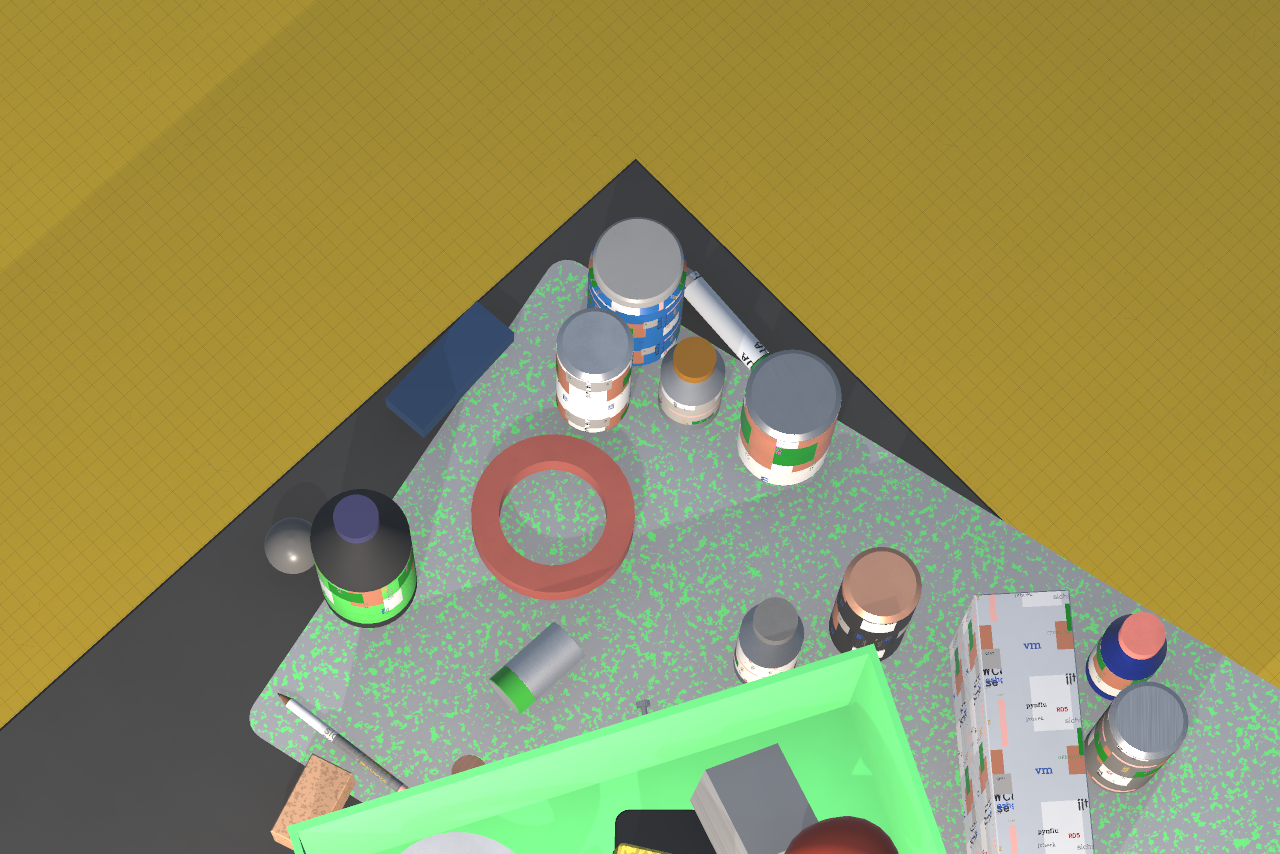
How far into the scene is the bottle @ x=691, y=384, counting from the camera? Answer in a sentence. As far as I can tell, the bottle @ x=691, y=384 is 2.5 metres from the camera.
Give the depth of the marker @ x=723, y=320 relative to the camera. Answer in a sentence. Seen from the camera, the marker @ x=723, y=320 lies at a depth of 2.5 metres.
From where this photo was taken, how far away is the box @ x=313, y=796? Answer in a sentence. The box @ x=313, y=796 appears at a camera distance of 2.4 metres.
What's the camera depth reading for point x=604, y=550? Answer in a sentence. In camera coordinates, point x=604, y=550 has a depth of 2.5 metres.
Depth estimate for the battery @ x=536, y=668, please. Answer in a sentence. Looking through the camera, the battery @ x=536, y=668 is about 2.5 metres away.
